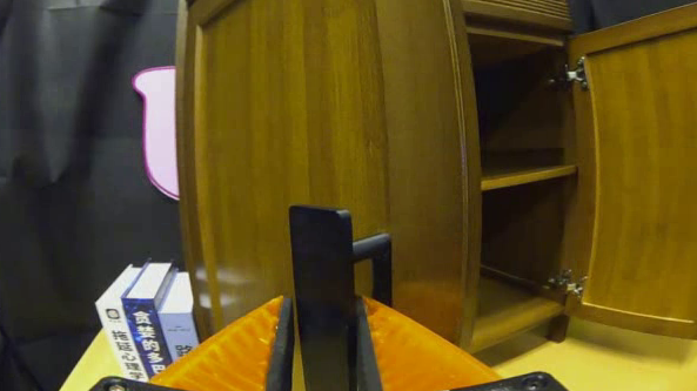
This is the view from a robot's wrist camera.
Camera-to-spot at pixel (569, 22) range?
43.7 cm
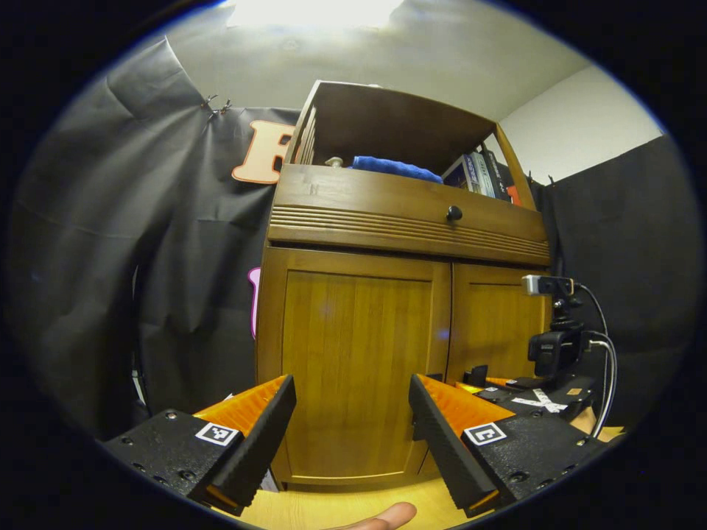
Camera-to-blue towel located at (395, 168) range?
38.1 cm
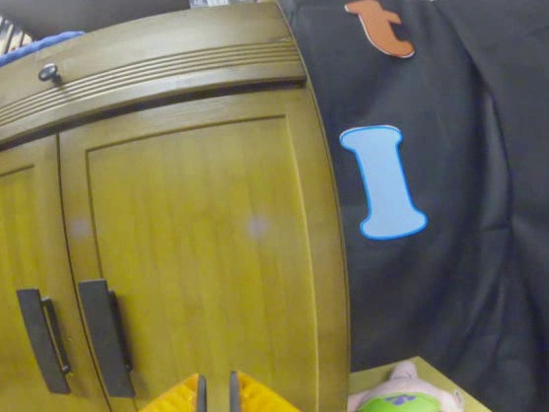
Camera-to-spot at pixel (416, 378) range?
46.7 cm
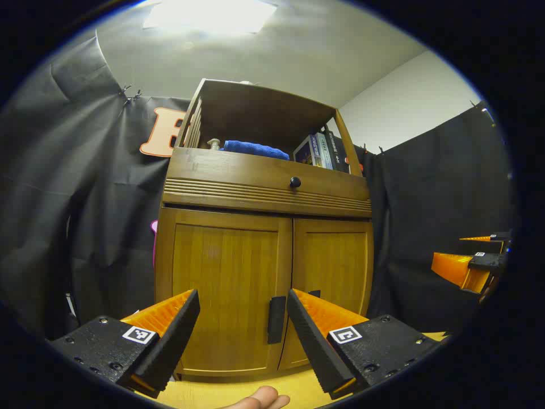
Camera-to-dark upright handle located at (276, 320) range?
28.8 cm
